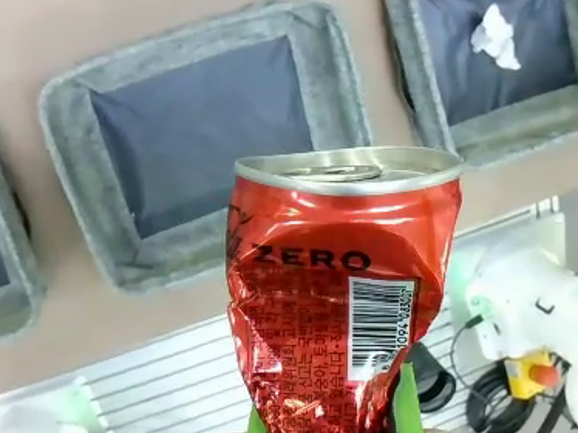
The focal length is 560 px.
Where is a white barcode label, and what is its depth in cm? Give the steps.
Pixel: (371, 325)
Opposite edges: (348, 329), (408, 329)
Size in pixels = 408 - 348 = 60 px
Actual size ~ 1.3 cm
Distance from the camera = focal length * actual size / size in pixels = 560 * 1.3 / 60 = 12.1 cm
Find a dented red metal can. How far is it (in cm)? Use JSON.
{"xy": [336, 390], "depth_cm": 11.7}
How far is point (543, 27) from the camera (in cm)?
60.9
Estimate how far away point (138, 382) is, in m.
0.80
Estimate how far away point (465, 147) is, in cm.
61.6
